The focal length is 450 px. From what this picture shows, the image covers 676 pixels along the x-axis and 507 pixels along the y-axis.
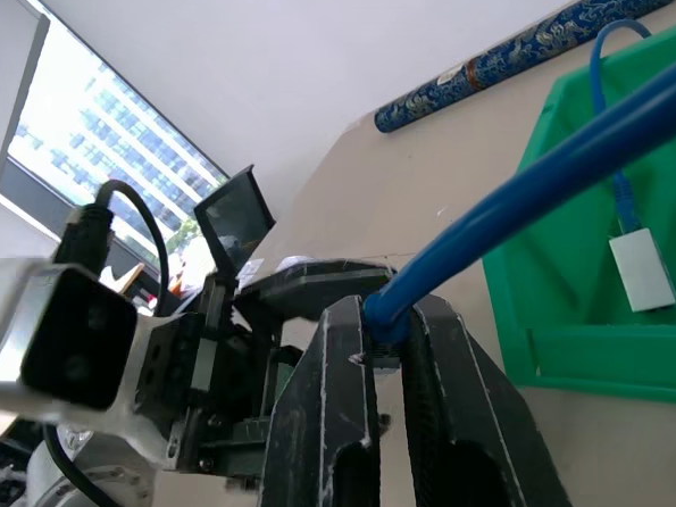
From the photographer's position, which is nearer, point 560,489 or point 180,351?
point 560,489

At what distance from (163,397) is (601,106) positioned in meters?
0.247

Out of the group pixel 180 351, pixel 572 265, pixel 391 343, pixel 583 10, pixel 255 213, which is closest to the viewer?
pixel 391 343

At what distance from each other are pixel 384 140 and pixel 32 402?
60.0 cm

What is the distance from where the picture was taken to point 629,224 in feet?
0.700

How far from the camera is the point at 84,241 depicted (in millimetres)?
163

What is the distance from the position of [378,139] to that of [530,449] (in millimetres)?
666

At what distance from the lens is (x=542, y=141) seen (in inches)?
8.53

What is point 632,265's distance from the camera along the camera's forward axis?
19.1 cm

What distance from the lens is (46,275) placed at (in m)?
0.135

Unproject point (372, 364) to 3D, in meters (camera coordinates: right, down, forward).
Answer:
(0.005, 0.017, 0.069)

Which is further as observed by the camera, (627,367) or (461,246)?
(627,367)

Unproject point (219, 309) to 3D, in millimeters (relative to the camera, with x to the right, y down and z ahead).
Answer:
(-47, 22, 176)

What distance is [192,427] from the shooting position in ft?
0.515

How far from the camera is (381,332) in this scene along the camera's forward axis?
8.0 cm

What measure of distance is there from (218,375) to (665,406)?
0.176m

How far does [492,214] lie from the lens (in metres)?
0.060

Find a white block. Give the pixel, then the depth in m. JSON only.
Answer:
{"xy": [645, 271], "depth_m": 0.188}
